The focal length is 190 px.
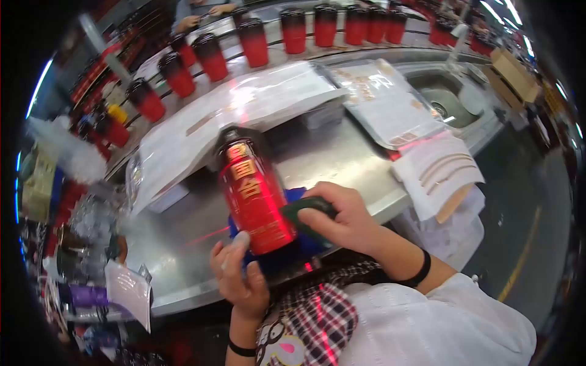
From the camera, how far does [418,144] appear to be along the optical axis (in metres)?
0.363

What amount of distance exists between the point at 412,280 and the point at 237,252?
0.264 metres

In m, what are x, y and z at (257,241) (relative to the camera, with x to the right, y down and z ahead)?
(-0.060, 0.065, 0.239)

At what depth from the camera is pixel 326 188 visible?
8.74 inches

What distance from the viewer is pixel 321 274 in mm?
375

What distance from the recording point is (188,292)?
0.302 metres

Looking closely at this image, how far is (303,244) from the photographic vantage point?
29.0 centimetres

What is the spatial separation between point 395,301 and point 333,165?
27.8cm

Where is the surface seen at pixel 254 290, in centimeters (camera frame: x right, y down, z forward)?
(-6.3, 13.1, 22.0)

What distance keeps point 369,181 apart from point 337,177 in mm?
67

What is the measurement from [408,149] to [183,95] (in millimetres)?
657

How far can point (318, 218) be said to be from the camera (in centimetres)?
22.1

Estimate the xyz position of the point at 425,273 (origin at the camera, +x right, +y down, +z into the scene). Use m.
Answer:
(0.198, 0.131, 0.236)

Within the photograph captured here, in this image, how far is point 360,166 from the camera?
0.377m

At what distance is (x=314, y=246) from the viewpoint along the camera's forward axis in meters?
0.299

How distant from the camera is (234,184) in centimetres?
23.4

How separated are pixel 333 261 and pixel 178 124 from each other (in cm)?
51.5

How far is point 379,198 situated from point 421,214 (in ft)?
0.322
